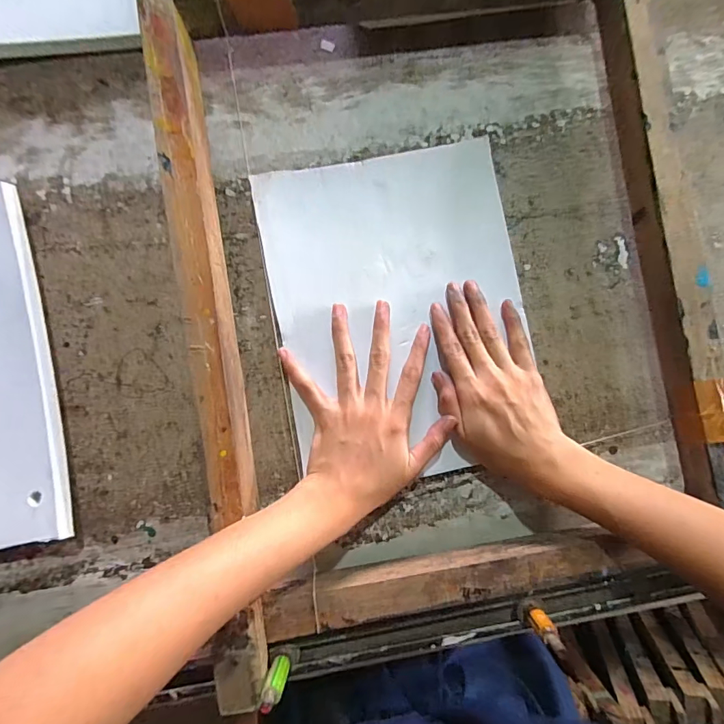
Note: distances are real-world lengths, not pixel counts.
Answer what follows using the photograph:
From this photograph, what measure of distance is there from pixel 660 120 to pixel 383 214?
0.755 feet

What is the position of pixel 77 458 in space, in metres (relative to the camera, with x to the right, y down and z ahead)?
(-0.225, 0.079, 0.375)

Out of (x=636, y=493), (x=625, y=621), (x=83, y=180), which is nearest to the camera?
(x=636, y=493)

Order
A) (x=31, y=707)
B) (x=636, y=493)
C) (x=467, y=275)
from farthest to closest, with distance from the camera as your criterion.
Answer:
1. (x=467, y=275)
2. (x=636, y=493)
3. (x=31, y=707)

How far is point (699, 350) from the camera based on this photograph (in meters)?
0.315

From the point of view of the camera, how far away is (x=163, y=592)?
0.242 m

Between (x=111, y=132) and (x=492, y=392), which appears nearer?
(x=492, y=392)

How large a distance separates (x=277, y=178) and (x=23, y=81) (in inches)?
9.27

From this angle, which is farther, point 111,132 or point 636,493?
point 111,132

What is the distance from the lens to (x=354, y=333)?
1.198ft

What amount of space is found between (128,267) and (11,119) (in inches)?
6.27

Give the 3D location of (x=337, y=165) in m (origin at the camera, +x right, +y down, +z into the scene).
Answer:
(-0.018, -0.162, 0.378)

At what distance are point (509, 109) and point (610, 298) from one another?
0.630 feet

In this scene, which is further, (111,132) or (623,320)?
(111,132)

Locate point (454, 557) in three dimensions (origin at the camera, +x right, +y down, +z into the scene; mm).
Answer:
(73, 151, 326)

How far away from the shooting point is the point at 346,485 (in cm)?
32.1

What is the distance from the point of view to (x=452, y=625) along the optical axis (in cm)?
32.3

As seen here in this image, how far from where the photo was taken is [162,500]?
37.0 centimetres

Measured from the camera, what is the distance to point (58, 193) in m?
0.402

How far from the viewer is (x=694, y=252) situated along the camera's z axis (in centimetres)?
32.3

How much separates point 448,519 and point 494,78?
0.393 meters

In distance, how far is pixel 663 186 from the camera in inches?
12.88

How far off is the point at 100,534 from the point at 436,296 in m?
0.334
